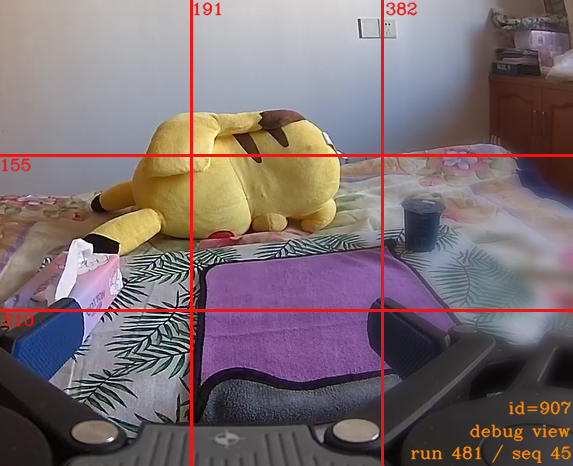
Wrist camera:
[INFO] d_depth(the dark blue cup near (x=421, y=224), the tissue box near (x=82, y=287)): 7.2 in
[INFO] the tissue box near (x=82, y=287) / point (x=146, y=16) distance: 57.1 in
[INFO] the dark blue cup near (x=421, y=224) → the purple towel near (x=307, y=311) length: 9.6 in
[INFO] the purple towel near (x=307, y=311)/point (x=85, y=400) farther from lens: the purple towel near (x=307, y=311)
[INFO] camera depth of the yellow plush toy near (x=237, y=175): 30.7 in
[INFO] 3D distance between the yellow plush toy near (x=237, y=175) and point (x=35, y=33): 53.0 in
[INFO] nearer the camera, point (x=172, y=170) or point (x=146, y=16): point (x=172, y=170)
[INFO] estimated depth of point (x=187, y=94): 66.5 in
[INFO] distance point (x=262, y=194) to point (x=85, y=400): 20.1 in
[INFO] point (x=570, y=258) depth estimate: 24.9 in
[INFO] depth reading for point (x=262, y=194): 31.2 in
